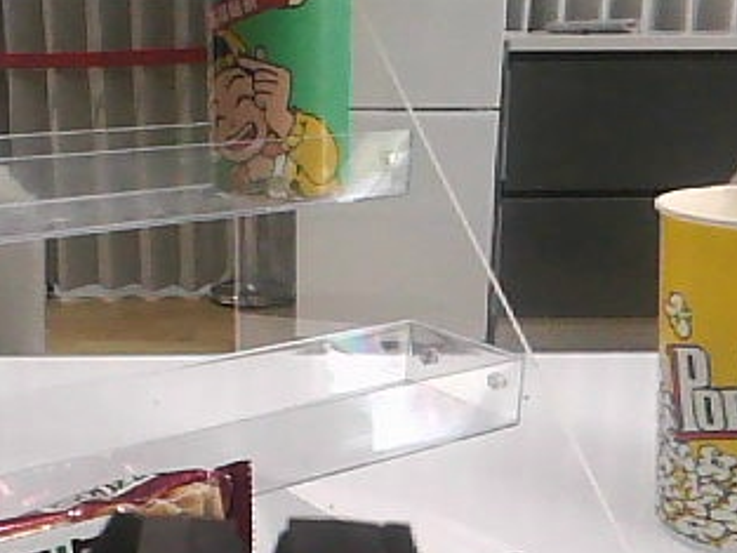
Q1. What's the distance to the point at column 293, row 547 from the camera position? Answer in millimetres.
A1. ~105 millimetres.

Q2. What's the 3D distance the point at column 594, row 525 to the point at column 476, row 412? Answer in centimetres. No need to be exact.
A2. ~18 centimetres.

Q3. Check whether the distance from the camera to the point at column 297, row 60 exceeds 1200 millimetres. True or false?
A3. False.

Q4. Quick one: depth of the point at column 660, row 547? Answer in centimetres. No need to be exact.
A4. ~63 centimetres.

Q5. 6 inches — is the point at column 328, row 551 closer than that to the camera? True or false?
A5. True.

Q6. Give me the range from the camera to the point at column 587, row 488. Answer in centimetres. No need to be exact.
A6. ~70 centimetres.

